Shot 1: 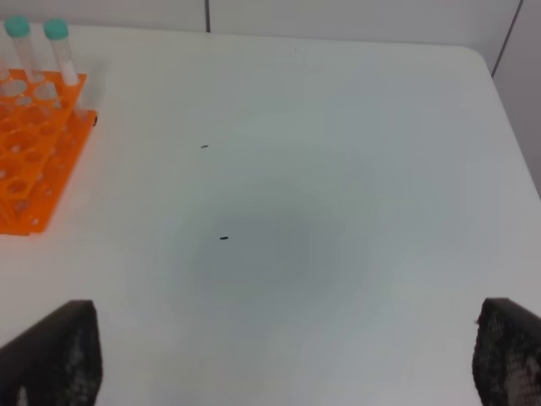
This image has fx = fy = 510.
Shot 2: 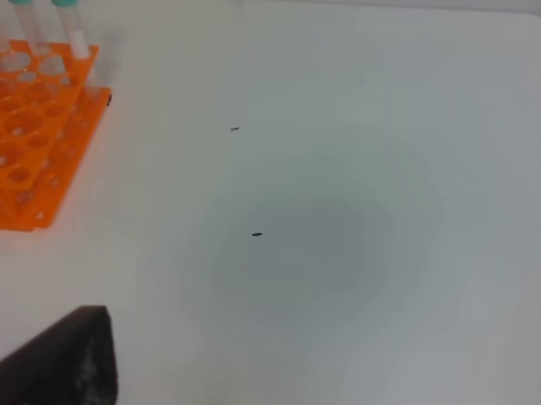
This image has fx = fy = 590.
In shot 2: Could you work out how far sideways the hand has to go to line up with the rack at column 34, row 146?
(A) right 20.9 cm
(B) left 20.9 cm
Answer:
B
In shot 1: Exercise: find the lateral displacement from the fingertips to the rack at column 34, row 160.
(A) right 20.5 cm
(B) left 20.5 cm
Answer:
B
